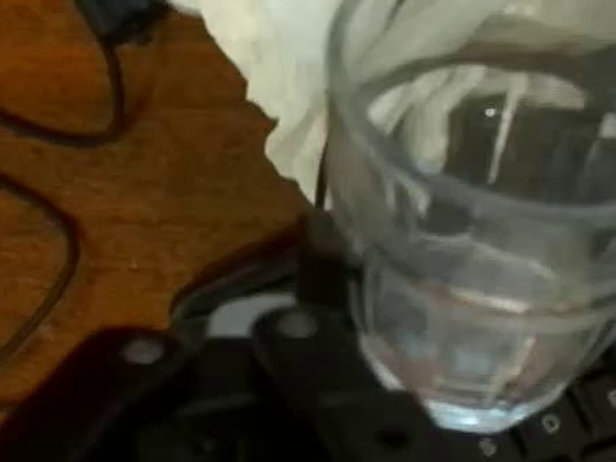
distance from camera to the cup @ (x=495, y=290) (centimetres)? 12.7 cm
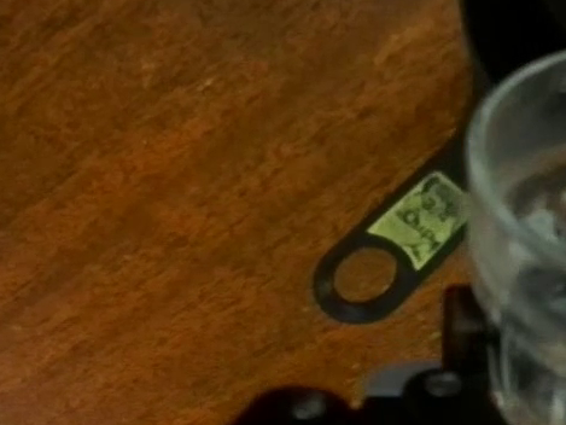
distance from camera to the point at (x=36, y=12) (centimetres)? 26.4 cm
